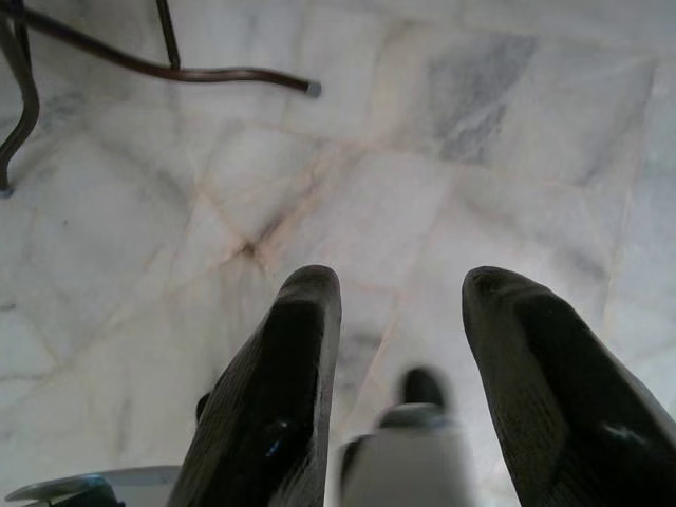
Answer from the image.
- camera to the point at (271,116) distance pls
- Measured from the camera, the point at (271,116) is 78.5 cm away.
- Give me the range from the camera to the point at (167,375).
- The point at (167,375) sits 70.6 cm from the camera.
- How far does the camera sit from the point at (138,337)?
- The camera's distance to the point at (138,337) comes out to 73.1 cm.
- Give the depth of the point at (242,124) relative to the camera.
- The point at (242,124) lies at roughly 79.4 cm from the camera.
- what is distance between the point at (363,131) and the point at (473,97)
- The distance of the point at (363,131) from the point at (473,97) is about 19.5 cm.
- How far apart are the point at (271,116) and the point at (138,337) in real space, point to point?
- The actual distance between the point at (271,116) and the point at (138,337) is close to 45.9 cm.
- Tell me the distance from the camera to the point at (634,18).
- From the lens, the point at (634,18) is about 73.2 cm away.
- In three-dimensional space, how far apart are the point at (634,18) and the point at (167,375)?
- The distance of the point at (634,18) from the point at (167,375) is about 100.4 cm.
